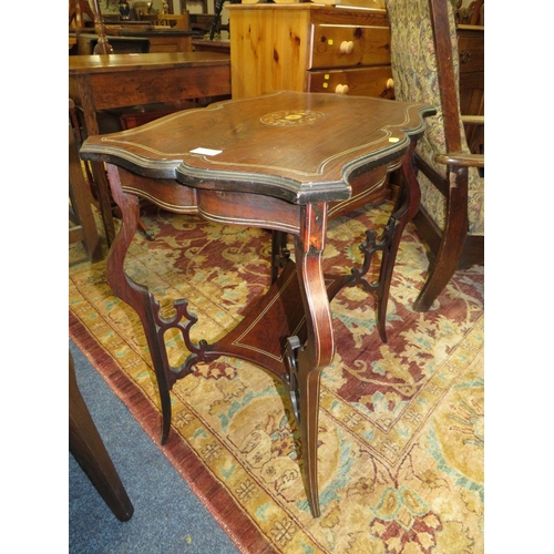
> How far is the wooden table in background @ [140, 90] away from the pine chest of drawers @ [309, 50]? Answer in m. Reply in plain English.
A straight line from the wooden table in background @ [140, 90] to the pine chest of drawers @ [309, 50] would be 0.59 m long.
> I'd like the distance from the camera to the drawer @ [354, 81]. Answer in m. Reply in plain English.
Measured from the camera, the drawer @ [354, 81] is 2.12 m away.
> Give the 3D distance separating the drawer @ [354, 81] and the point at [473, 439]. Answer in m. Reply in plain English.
The 3D distance between the drawer @ [354, 81] and the point at [473, 439] comes to 1.36 m.
